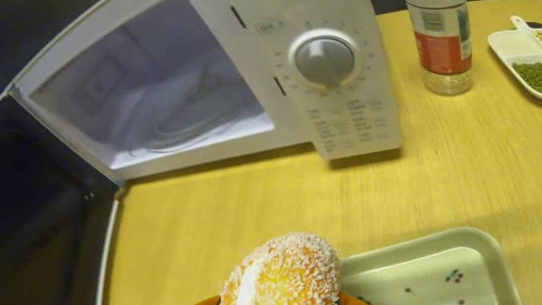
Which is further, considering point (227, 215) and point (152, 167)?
point (152, 167)

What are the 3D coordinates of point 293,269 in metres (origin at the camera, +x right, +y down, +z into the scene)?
(0.010, 0.056, 0.122)

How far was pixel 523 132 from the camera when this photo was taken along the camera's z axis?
0.741 ft

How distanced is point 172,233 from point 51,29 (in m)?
0.709

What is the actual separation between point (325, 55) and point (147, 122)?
1.075 ft

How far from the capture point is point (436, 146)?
0.868 feet

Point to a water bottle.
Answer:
(438, 12)

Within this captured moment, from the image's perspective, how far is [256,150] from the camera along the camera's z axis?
13.40 inches

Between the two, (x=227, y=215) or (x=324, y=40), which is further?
(x=227, y=215)

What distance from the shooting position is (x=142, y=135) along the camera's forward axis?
0.420m

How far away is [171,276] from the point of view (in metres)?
0.287

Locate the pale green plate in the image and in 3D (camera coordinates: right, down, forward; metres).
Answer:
(445, 290), at (0.126, 0.110, 0.174)

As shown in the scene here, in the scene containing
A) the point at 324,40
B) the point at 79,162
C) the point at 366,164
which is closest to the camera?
the point at 324,40

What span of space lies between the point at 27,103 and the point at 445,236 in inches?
18.83

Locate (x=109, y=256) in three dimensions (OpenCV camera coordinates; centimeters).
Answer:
(-21.4, 15.2, 34.5)

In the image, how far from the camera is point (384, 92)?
8.44 inches

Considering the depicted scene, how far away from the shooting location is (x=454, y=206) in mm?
219

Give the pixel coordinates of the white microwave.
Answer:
[273, 12]

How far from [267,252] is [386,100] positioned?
0.523ft

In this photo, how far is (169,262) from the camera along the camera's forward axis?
0.987 ft
